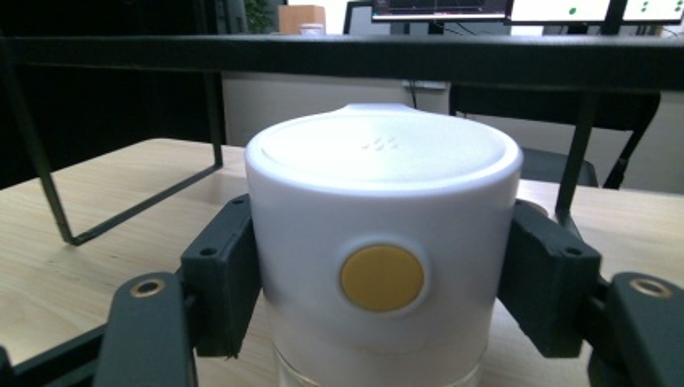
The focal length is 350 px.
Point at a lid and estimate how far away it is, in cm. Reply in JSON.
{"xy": [379, 186], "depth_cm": 5.8}
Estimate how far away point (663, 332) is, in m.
0.053
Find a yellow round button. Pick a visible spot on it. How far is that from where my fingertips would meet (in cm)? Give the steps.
Where the fingertips would meet: pixel (368, 213), depth ~ 11.2 cm
Yellow round button: pixel (383, 279), depth ~ 6.2 cm
Forward = object depth - fingertip depth = 6.2 - 11.2 = -5.0 cm
Right of the fingertips ~ -0.1 cm
Down from the fingertips ~ 0.9 cm
Total distance = sqrt(forward**2 + right**2 + down**2) = sqrt((-5.0)**2 + (-0.1)**2 + 0.9**2) = 5.1 cm
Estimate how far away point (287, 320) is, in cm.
7.7
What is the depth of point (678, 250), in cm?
31.2
